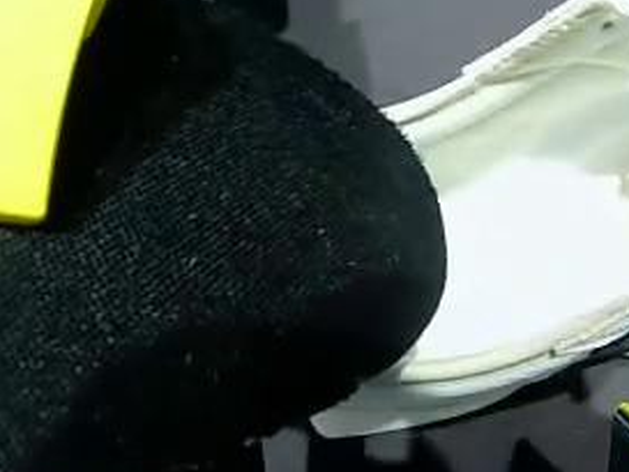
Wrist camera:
Relative to the camera, point (533, 457) is deeper than point (484, 113) by 3.5 cm.
From where the picture was taken, point (176, 219) is about 6.9 cm away.
The scene depth at point (586, 72) is 11.0 cm.
Comparing point (517, 58) with point (355, 335), the nearer to the camera is point (355, 335).
Judging by eye, point (233, 247) is 7.3 cm from the camera.
